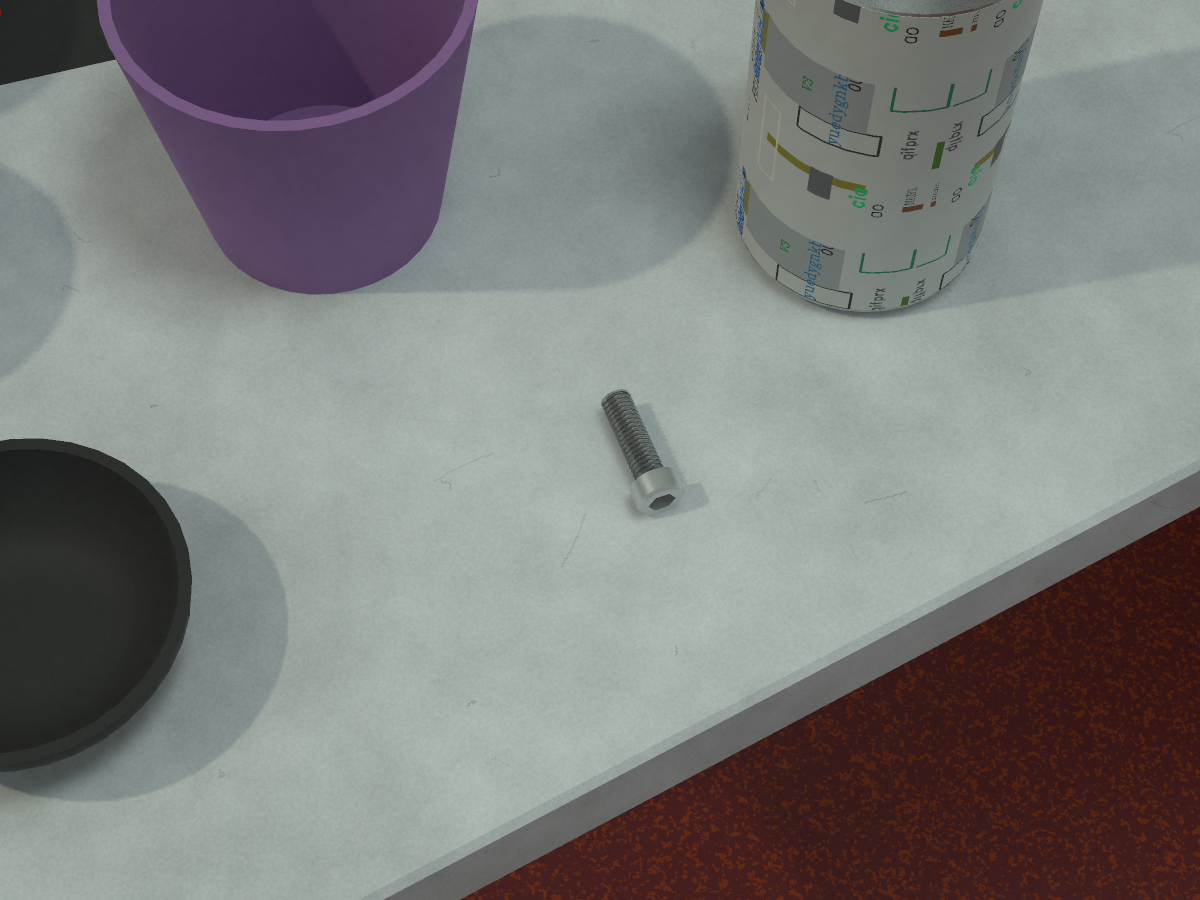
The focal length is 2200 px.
Query: how far away is the cup at pixel (310, 173) from the camera in this shot
Result: 51.6 cm
Query: From the viewpoint of this shot, is the bolt at pixel (641, 456) under 70 cm away? Write 1 for yes and 0 for no.
Result: 1
Query: Could you tell me how far apart the bolt at pixel (641, 456) and the spot at pixel (499, 709) really are?
Result: 7.3 cm
Query: Need depth of the spot at pixel (740, 82) from the camera.
Result: 61.5 cm
Query: I need to know which of the spot at pixel (742, 47) and the spot at pixel (499, 709) is farther from the camera.
Result: the spot at pixel (742, 47)
Query: Could you work out the distance between the cup at pixel (310, 173) and the spot at pixel (912, 201)?
Result: 14.4 cm
Query: the depth at the spot at pixel (29, 610)?
Result: 52.5 cm
